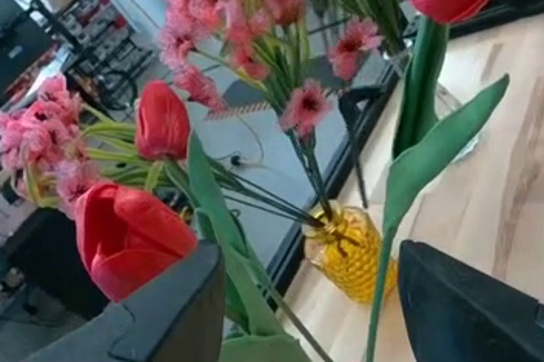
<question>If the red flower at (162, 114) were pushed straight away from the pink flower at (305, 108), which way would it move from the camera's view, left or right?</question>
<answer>Left.</answer>
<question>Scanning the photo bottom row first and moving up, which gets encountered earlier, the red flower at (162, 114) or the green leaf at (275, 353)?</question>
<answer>The green leaf.</answer>
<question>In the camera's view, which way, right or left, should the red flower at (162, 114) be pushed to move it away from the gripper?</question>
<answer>Left.</answer>
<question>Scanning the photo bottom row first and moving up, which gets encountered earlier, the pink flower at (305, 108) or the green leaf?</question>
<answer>The green leaf.</answer>
